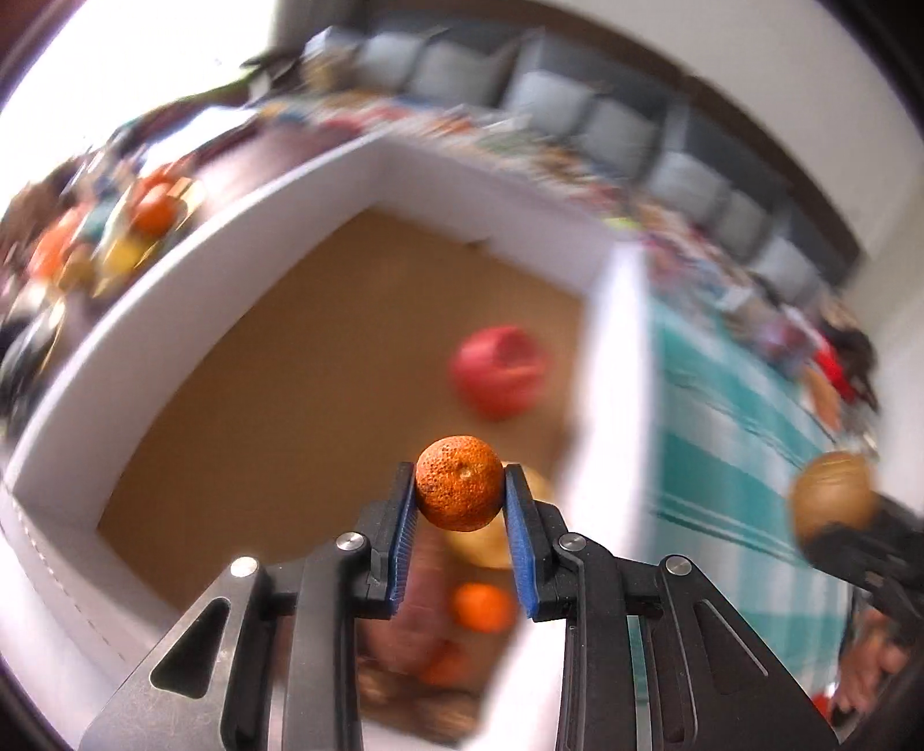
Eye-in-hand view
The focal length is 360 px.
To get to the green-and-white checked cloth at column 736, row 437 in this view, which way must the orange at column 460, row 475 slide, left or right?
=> right
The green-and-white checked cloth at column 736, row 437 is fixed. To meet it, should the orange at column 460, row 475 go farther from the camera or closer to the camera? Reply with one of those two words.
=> farther
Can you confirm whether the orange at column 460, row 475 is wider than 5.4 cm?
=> no
